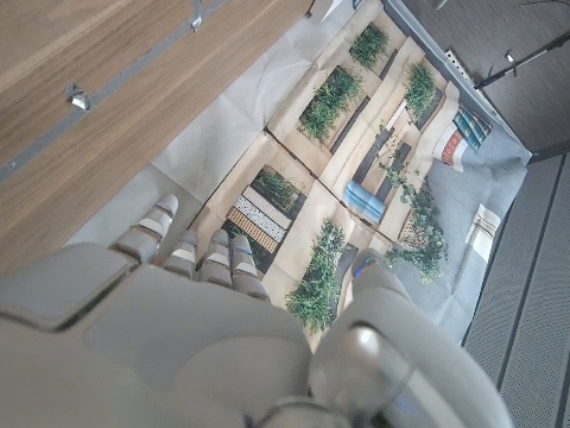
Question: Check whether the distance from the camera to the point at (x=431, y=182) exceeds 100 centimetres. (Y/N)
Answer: N

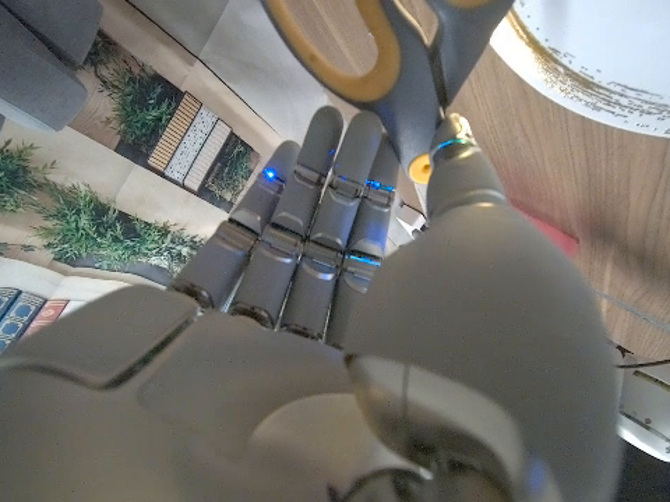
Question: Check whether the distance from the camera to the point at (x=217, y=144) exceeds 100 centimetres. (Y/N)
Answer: N

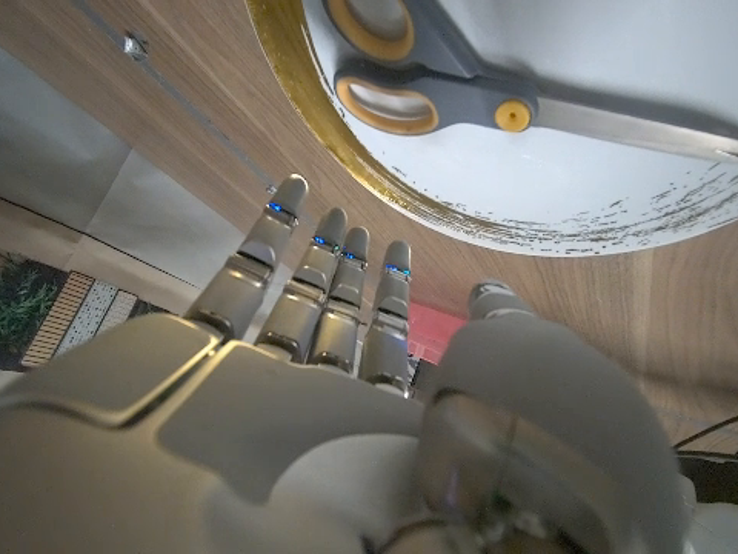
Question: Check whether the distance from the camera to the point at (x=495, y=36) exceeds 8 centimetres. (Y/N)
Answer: Y

